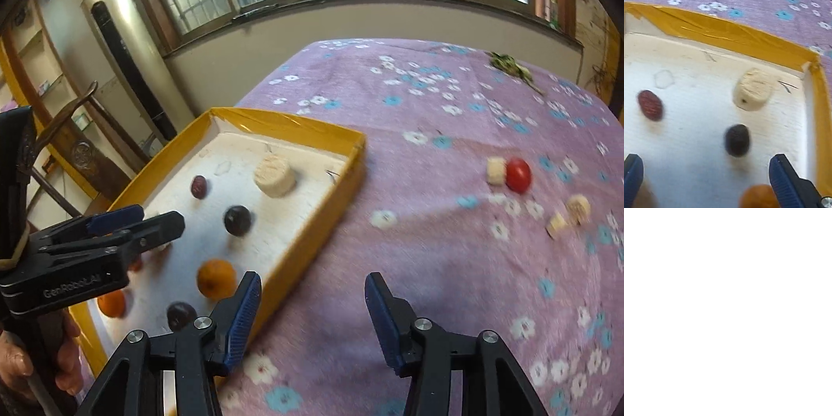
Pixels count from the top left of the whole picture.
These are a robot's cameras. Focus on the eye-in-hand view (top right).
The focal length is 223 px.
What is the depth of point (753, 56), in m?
0.242
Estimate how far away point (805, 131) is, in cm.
20.5
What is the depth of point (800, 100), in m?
0.227
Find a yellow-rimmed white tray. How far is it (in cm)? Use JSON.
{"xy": [730, 29], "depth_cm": 22.6}
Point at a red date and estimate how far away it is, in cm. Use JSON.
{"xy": [650, 105], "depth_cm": 18.1}
